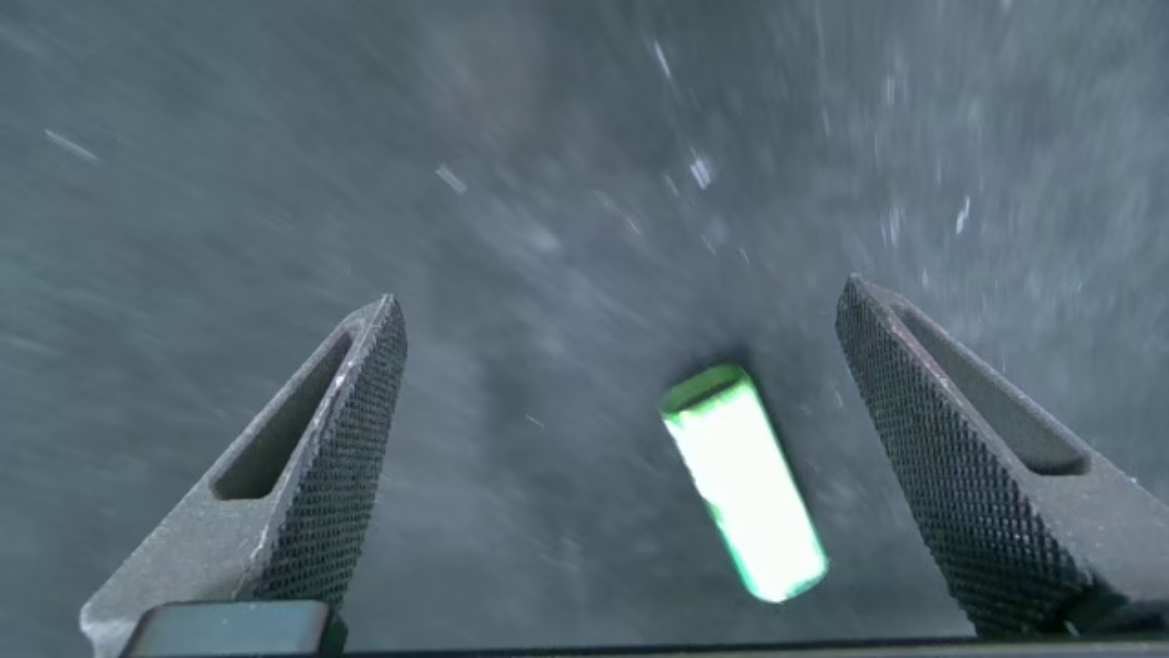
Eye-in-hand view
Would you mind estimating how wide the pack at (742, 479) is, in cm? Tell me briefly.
Close to 3.1 cm.
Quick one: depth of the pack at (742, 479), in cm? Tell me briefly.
Looks like 19.3 cm.
